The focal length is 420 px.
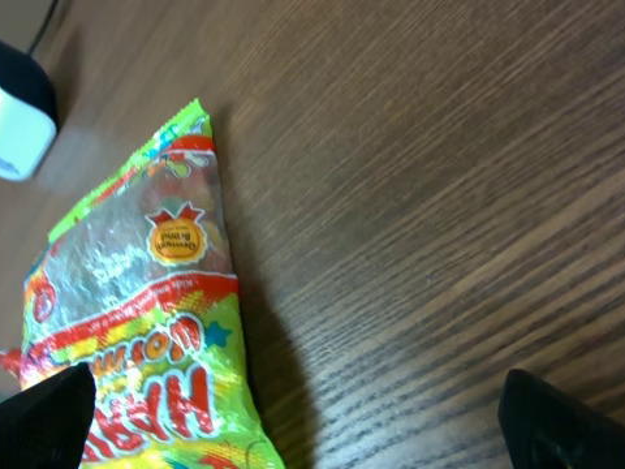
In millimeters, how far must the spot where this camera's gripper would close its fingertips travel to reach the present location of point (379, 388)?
44

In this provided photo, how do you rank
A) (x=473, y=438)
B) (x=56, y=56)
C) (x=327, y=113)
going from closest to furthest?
(x=473, y=438) → (x=327, y=113) → (x=56, y=56)

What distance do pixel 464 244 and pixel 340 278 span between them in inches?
1.72

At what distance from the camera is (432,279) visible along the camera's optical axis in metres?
0.126

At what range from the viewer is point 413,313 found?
0.128 m

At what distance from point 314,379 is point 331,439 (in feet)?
0.064

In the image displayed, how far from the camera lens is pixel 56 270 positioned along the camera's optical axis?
7.47 inches

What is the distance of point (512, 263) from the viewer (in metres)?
0.113

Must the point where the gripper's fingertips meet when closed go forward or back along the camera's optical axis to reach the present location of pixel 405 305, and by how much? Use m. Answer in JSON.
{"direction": "forward", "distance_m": 0.035}

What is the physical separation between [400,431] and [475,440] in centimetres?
2.1

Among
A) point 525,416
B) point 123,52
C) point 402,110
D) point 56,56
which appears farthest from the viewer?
point 56,56

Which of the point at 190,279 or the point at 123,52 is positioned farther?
the point at 123,52

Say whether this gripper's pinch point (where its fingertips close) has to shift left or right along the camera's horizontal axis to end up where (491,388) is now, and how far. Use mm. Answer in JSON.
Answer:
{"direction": "right", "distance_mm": 50}

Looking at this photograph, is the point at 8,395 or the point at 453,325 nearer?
the point at 453,325

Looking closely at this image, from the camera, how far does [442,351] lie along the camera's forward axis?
4.72 inches

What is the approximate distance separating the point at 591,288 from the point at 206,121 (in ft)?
0.564

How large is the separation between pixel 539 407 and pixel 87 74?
41.8cm

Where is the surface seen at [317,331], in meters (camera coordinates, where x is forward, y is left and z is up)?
(0.149, -0.001, -0.034)

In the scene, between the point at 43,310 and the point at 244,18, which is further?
the point at 244,18

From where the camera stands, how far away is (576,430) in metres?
0.072

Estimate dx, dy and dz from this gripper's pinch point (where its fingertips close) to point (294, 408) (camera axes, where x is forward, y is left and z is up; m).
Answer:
(0.053, 0.003, -0.026)

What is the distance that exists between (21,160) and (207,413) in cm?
37.3

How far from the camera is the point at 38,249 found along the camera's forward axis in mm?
357

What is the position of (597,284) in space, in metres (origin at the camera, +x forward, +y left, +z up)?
(0.101, -0.067, -0.012)

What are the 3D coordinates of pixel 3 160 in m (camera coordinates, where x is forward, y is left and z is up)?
(0.384, 0.292, 0.069)

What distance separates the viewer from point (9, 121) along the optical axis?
359mm

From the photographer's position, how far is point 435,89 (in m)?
0.139
